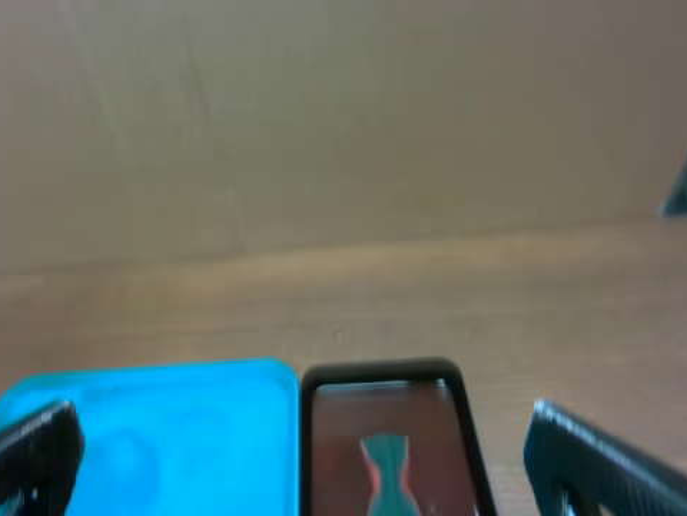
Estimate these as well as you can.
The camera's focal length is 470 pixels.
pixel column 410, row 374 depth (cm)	57.9
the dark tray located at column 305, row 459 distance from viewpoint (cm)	51.1
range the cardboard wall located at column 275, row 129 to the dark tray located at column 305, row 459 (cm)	42.7
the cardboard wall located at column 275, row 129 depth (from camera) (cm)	64.5
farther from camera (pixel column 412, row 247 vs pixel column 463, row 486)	pixel column 412, row 247
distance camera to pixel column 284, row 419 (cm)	55.4
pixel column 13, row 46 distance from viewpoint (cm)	55.2
